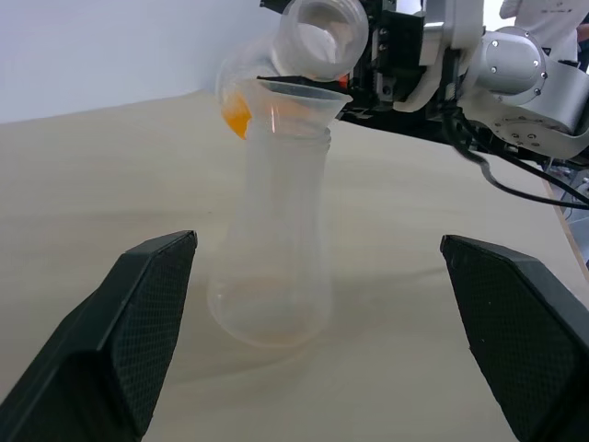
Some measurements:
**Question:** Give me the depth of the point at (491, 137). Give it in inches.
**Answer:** 11.4 inches

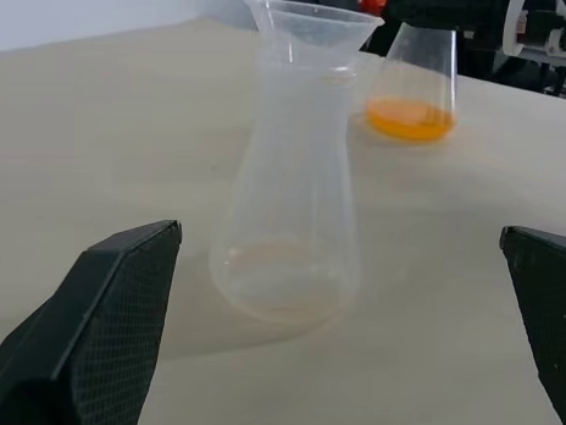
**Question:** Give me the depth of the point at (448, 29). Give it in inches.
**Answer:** 14.9 inches

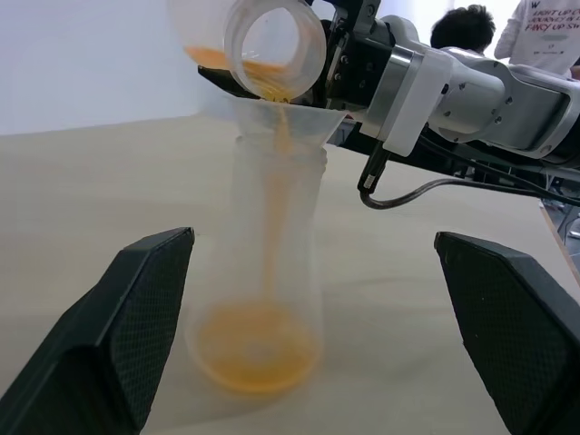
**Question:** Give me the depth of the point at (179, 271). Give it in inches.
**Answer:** 3.5 inches

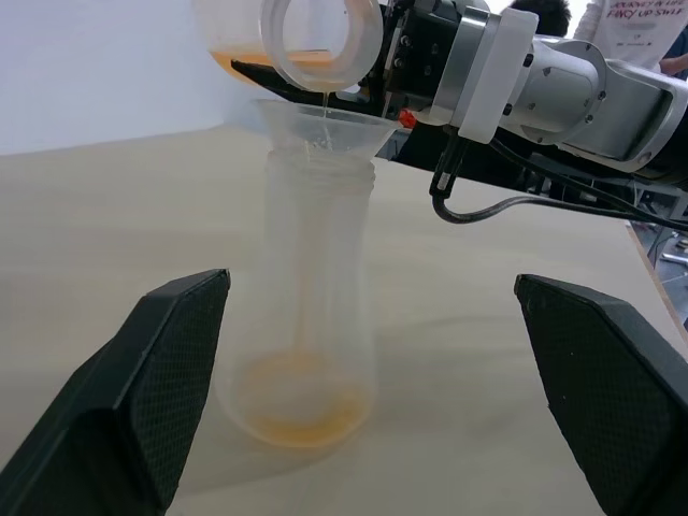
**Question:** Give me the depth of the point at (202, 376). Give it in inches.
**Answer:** 3.2 inches

